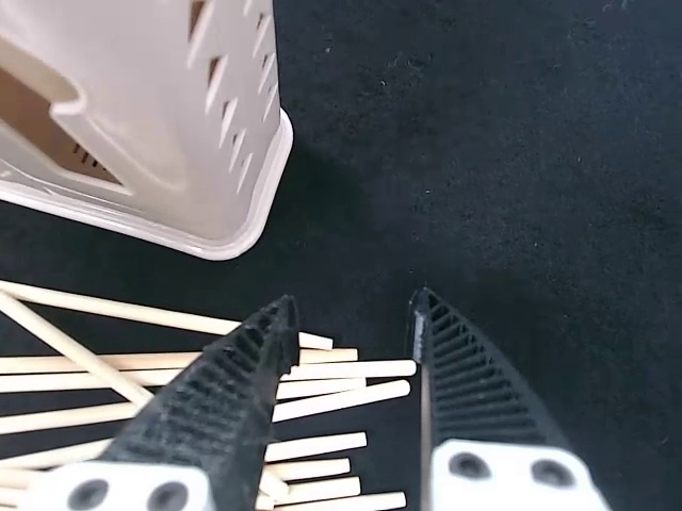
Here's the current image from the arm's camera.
depth of the wooden chopsticks seen at (341,372) (centimeters)	18.0
camera depth of the point at (455,122) (centimeters)	20.9
distance from camera to the point at (66,417) (centimeters)	17.6
